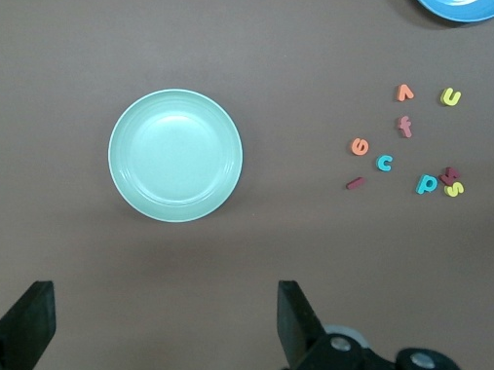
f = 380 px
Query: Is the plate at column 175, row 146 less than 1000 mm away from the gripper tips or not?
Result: Yes.
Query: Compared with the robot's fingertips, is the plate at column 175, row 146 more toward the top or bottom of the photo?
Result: Top.
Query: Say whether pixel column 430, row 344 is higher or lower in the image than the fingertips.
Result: Lower.
